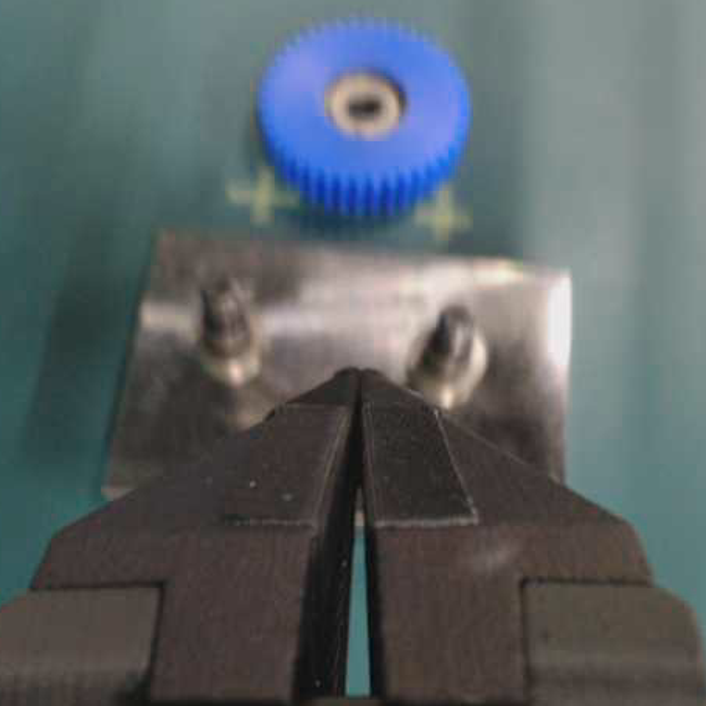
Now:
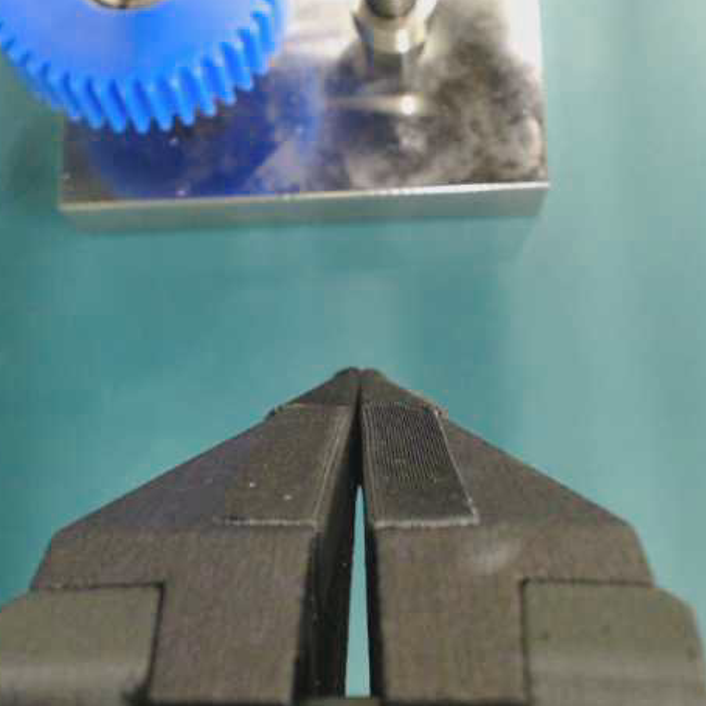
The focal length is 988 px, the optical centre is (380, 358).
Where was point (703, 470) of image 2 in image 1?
out of view
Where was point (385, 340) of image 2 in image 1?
hidden
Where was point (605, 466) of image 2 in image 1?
out of view
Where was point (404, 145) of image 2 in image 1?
hidden
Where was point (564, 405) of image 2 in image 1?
out of view
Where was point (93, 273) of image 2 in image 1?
hidden
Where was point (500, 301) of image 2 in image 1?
hidden
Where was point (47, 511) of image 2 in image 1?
out of view
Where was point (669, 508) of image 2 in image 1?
out of view
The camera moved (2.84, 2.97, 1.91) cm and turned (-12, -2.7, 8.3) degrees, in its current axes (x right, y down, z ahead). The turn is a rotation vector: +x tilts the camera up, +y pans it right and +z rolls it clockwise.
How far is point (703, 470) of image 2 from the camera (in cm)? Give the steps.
In image 1: out of view, so can't triangulate
Estimated depth ≈ 29.9 cm
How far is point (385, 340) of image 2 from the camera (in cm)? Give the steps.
In image 1: hidden, so can't triangulate
Estimated depth ≈ 31.2 cm
